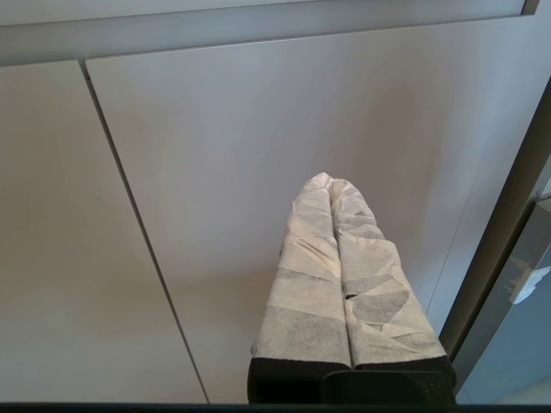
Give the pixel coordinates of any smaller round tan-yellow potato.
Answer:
Not found
camera to the spot at 185,259 distance pls
Answer in centimeters. Digits only.
Answer:
43.1
How far away from the viewer does the beige cabinet door at 284,143 sit in centimeters? Digits only.
Answer:
37.8
How much distance separates the camera from the spot at 347,49 in centimeters? Digits only.
Answer:
33.7
